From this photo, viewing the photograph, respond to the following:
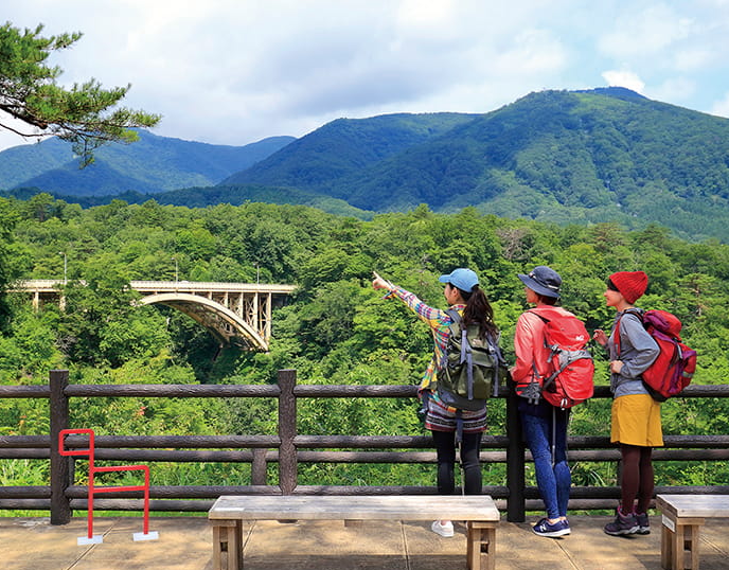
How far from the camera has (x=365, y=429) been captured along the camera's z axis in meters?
10.6

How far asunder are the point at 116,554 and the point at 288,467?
0.99 metres

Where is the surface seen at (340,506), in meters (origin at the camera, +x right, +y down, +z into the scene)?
(-0.11, 0.99, 3.08)

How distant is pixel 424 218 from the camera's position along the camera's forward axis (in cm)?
6151

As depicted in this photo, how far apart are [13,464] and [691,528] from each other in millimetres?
6521

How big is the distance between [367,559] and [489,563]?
60cm

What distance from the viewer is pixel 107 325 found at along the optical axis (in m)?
31.1

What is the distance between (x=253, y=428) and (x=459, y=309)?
79.3 feet

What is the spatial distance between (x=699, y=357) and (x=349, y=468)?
71.6 feet

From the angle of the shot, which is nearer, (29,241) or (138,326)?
(138,326)

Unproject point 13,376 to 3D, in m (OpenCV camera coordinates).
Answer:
(-11.18, 2.92, 22.08)

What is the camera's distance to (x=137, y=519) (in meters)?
3.98

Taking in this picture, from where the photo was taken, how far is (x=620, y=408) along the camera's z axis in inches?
139

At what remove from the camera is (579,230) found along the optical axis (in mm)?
62131

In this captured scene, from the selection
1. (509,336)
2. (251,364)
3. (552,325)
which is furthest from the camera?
(251,364)

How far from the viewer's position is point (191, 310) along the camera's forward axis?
36.2 m

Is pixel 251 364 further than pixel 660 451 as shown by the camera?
Yes

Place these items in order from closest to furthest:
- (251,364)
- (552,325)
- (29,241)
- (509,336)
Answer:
(552,325), (509,336), (251,364), (29,241)

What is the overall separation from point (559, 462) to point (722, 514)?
2.59 feet

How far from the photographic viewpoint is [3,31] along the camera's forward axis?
4.75 metres

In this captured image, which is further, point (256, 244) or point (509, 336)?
point (256, 244)

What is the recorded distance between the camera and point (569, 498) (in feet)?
12.9

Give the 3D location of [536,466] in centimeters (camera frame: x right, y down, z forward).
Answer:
(89, 94, 359)
